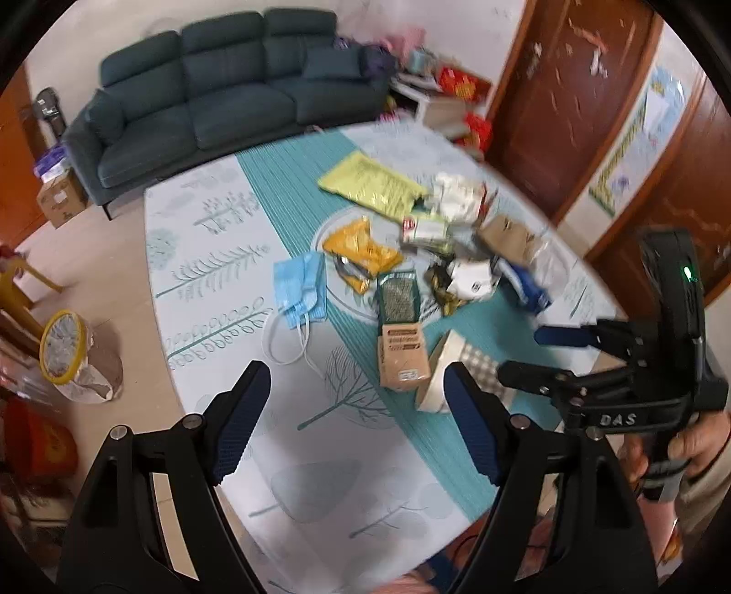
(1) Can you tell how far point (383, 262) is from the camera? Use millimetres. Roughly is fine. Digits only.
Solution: 371
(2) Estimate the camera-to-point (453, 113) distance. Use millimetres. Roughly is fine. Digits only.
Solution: 2044
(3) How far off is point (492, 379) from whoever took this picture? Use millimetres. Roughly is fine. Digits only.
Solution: 278
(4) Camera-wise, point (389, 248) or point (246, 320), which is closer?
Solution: point (246, 320)
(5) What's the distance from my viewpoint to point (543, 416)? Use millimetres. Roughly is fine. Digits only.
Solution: 294
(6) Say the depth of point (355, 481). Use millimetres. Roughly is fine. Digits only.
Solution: 243
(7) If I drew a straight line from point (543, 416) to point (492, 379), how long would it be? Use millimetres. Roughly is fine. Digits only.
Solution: 126
